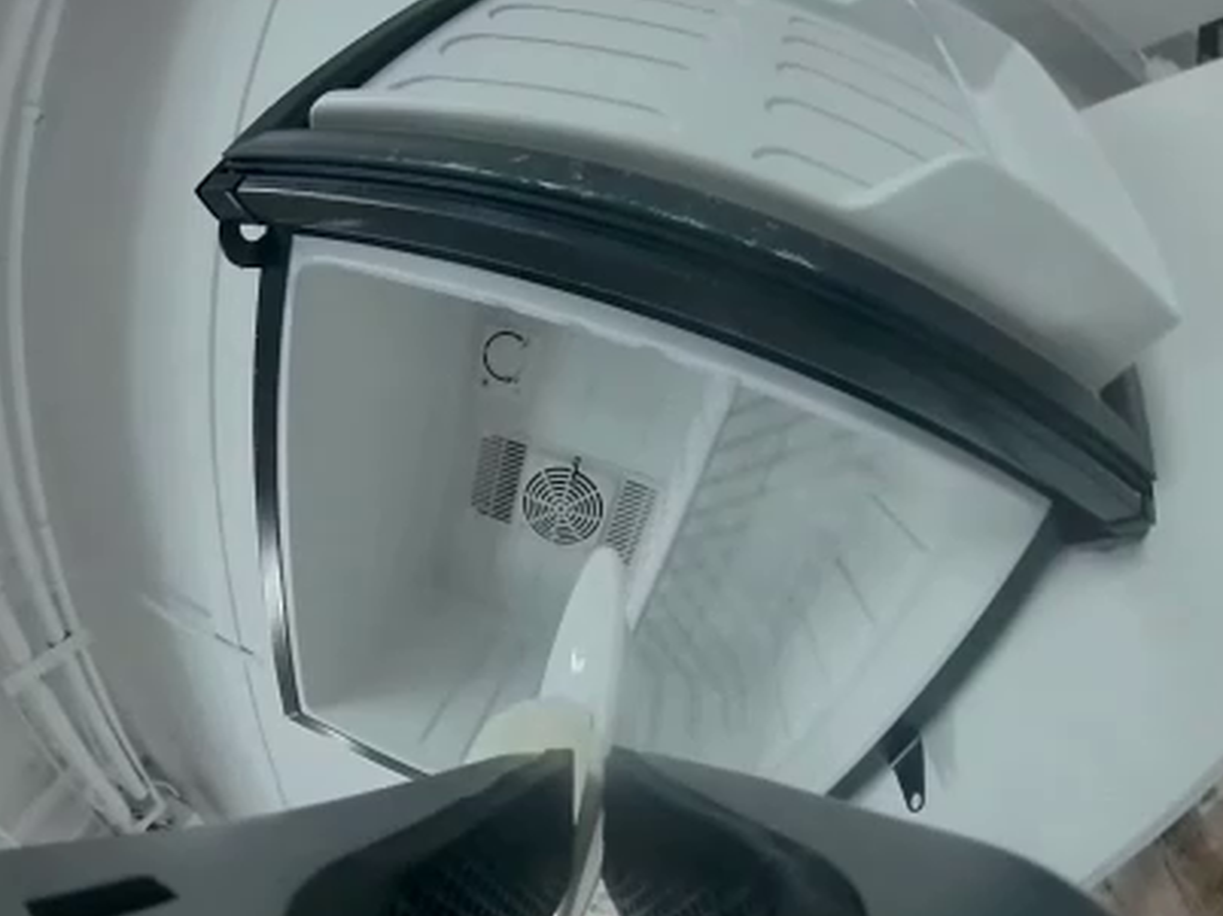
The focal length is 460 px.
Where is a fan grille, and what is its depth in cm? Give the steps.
Pixel: (561, 500)
Opposite edges: (524, 505), (600, 505)
Span in pixels = 600 - 524 = 76 px
Real span: about 7.6 cm
Depth = focal length * real span / span in pixels = 460 * 7.6 / 76 = 46.0 cm
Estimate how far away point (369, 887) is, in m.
0.051
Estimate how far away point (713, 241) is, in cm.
13.6
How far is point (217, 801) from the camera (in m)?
2.061
